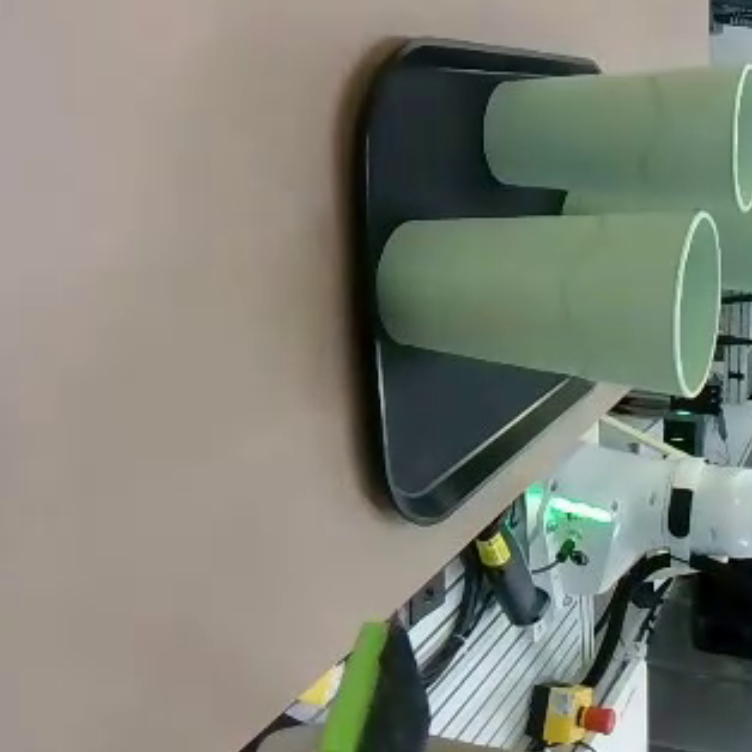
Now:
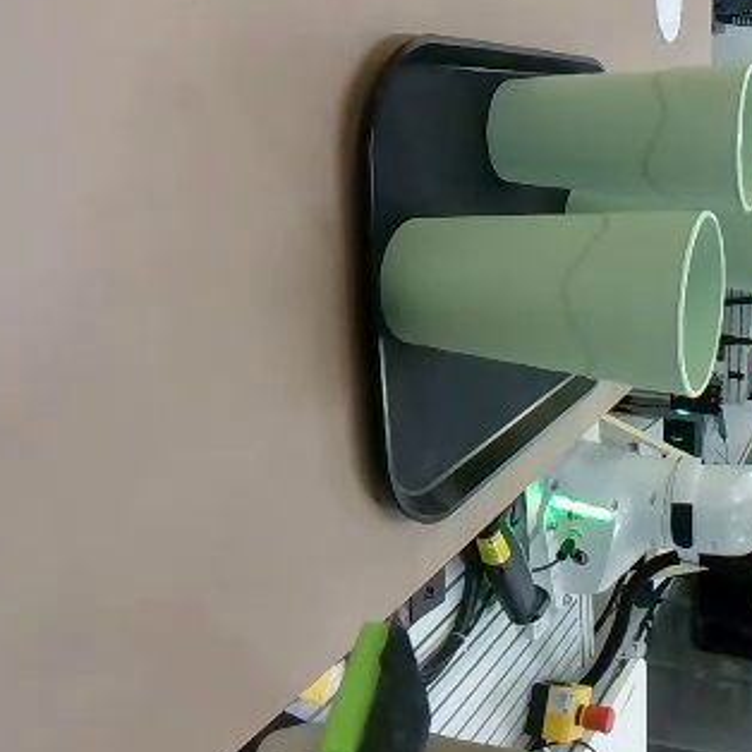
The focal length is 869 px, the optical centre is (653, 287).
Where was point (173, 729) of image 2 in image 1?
[173, 731]
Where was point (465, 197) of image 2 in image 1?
[462, 199]
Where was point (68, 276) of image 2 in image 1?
[65, 280]
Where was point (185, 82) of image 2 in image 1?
[181, 86]
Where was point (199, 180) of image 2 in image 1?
[196, 184]
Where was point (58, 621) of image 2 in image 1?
[57, 624]
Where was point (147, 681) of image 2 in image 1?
[146, 683]
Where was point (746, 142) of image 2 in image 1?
[742, 142]
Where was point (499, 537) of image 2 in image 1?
[498, 539]
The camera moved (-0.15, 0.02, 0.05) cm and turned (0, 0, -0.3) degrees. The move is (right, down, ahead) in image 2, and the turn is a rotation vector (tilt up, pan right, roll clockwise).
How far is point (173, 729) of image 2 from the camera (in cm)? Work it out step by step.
Match in image 1: (173, 731)
Lens distortion: too large to triangulate
Estimated depth: about 26.5 cm
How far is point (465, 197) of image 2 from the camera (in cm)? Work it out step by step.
Match in image 1: (462, 199)
Lens distortion: small
With the camera's turn undone = (462, 199) rotated by (0, 0, 0.3) degrees = (462, 198)
Shift in x = 462 - 465 = -3 px, too small to triangulate
Estimated depth: about 47.6 cm
